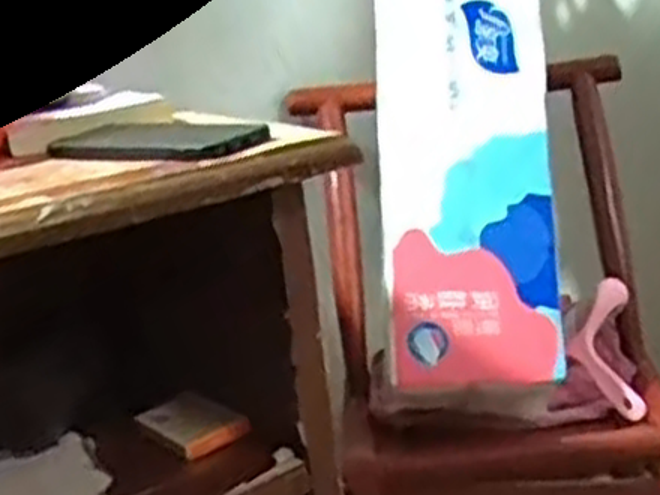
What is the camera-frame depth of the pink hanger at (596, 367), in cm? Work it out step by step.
Edges: (608, 277), (631, 422)
Physical span across the line of sight ≈ 16.0 cm
Apparent span = √((631 - 608)² + (422 - 277)²) = 147 px
Focal length ≈ 1080 px
Distance from the camera = focal length · physical span / apparent span = 1080 · 16.0 / 147 = 117.6 cm
